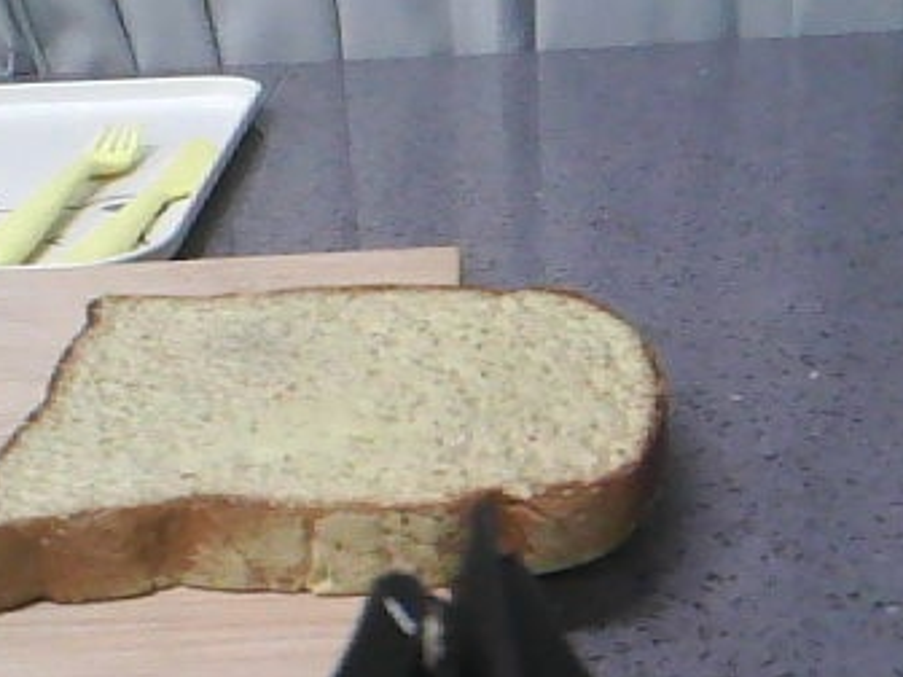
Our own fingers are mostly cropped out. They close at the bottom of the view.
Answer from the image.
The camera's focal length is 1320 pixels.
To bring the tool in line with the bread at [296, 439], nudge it left.
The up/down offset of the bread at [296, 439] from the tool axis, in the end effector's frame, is 52 millimeters down.
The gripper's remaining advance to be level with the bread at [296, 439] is 150 millimeters.
